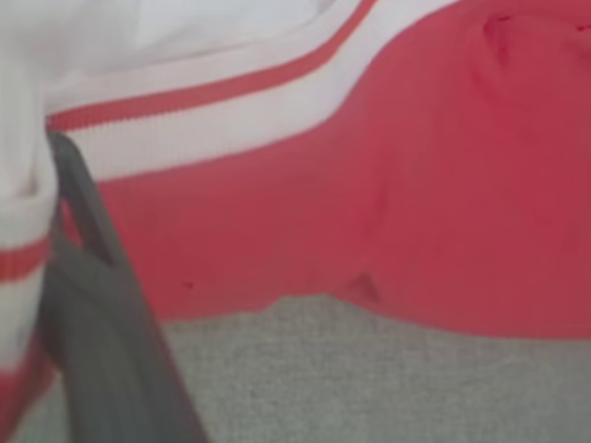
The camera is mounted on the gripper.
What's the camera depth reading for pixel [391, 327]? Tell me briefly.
Maybe 19.3 centimetres.
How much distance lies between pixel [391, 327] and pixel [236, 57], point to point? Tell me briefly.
Somewhere around 8.4 centimetres.
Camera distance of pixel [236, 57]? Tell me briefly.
Estimated at 14.0 centimetres.
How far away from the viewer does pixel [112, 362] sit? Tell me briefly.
The depth is 6.9 centimetres.
